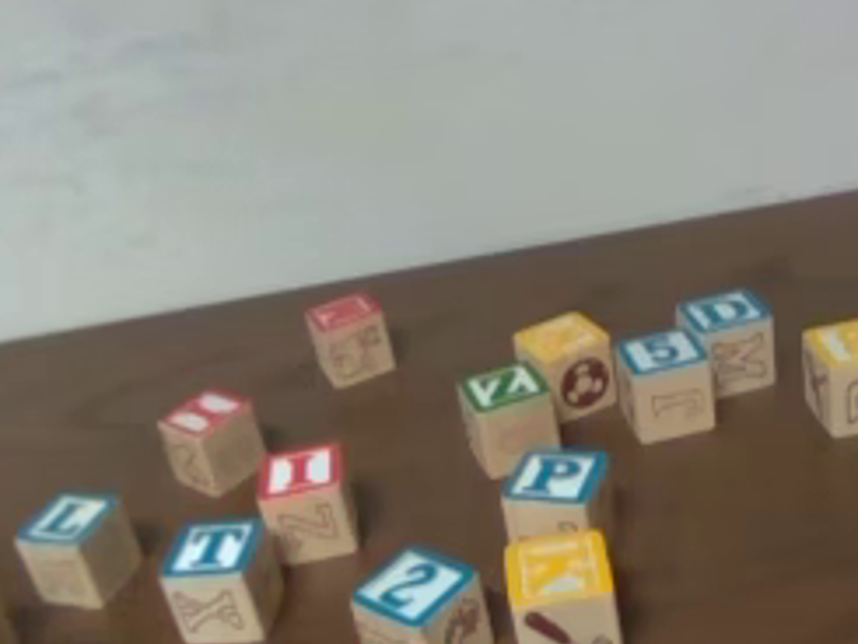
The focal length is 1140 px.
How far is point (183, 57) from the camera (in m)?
0.574
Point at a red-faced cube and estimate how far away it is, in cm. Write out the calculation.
Position in the image: (306, 502)
Endpoints: (295, 454), (316, 557)
Span in the image = sqrt((316 - 295)^2 + (557 - 454)^2) = 105 px
Actual span ≈ 3.8 cm
Distance = focal length * actual span / span in the image = 1140 * 3.8 / 105 = 41.3 cm
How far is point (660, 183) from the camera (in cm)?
59.4
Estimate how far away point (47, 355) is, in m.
0.634
